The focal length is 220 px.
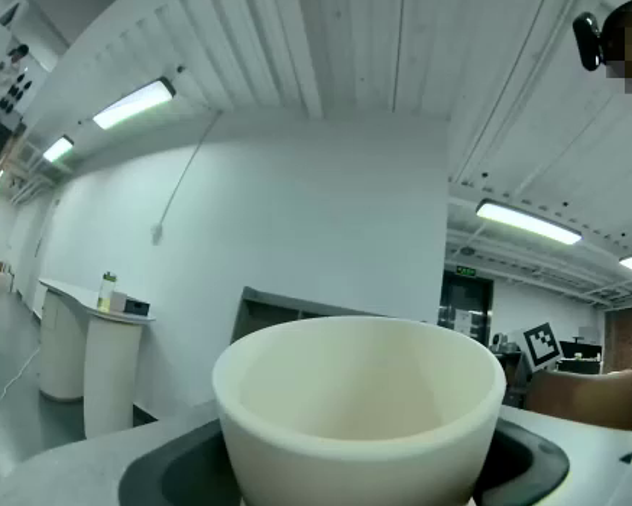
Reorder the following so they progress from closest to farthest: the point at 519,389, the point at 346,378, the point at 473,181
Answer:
the point at 346,378, the point at 519,389, the point at 473,181

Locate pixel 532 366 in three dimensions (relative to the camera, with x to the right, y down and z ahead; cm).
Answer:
(29.2, 14.1, 18.2)

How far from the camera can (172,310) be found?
50.69 inches

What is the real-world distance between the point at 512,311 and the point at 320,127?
13.788 feet

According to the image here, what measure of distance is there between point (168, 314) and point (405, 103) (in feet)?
7.360

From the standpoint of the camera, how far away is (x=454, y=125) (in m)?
1.476

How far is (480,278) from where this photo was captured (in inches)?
128.84

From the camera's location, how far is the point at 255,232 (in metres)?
1.352

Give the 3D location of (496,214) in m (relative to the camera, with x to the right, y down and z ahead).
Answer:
(1.551, -0.407, 1.556)

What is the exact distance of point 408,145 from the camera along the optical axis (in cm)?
139.6

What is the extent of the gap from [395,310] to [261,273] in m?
0.764

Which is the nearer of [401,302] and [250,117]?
[401,302]

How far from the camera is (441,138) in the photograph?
1382 mm

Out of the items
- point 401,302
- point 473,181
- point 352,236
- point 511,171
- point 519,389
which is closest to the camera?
point 519,389

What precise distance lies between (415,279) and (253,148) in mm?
1493

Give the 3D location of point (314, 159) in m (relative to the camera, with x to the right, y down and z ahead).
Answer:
(-0.018, -0.635, 1.478)

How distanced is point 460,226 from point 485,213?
108.7 cm

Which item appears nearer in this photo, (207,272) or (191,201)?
(207,272)

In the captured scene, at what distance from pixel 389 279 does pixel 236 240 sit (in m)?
0.942

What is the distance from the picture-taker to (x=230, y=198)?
4.918ft

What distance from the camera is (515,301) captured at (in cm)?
296.9

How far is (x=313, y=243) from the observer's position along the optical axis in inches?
48.91

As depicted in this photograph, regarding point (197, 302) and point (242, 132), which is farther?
point (242, 132)
